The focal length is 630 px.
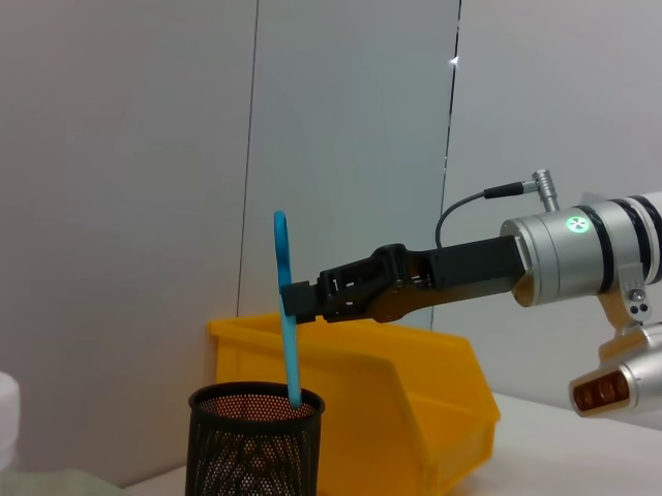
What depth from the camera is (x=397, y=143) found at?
77.4 cm

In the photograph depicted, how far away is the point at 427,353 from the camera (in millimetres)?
567

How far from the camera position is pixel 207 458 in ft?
1.174

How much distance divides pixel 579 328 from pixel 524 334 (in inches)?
2.69

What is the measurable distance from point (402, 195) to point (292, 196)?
0.222 m

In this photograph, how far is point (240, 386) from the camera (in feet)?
1.386

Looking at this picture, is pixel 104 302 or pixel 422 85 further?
pixel 422 85

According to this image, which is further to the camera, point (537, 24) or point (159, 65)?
point (537, 24)

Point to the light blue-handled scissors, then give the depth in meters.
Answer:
[291, 357], 0.407 meters

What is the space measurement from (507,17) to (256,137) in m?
0.450

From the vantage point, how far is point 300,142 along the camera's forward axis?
623mm

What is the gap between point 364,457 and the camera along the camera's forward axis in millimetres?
467

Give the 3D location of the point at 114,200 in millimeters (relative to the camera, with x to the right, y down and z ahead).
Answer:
(-152, -36, 458)

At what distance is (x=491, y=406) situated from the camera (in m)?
0.540

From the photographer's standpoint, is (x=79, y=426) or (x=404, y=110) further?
(x=404, y=110)

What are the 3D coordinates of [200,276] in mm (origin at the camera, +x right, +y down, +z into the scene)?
(-105, 22, 535)

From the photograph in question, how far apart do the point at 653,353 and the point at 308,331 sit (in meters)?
0.347

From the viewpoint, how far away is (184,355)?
0.529 metres
